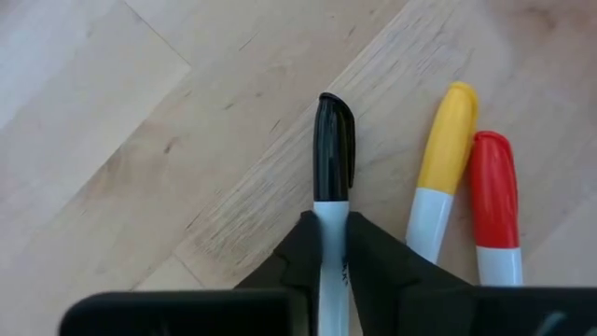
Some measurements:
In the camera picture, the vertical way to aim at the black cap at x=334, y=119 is up.
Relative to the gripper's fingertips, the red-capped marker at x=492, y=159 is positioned 49 mm right, 27 mm up and 8 mm back.
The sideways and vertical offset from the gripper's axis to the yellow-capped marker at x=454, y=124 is 38 mm right and 37 mm up.
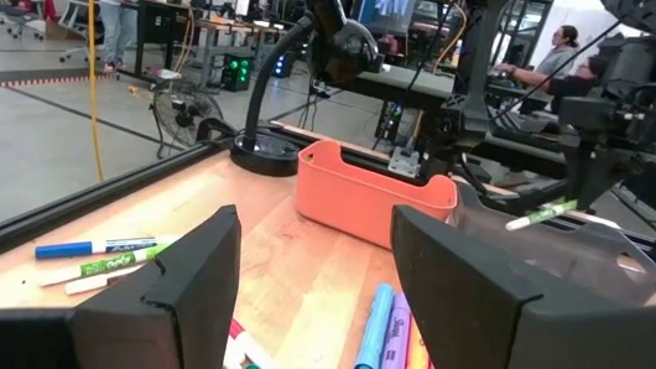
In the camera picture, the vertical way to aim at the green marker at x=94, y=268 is down.
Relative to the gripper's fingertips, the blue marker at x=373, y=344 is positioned 69 mm right, 204 mm down and 154 mm forward.
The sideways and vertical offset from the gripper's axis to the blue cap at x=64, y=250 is 205 mm left and 156 mm down.
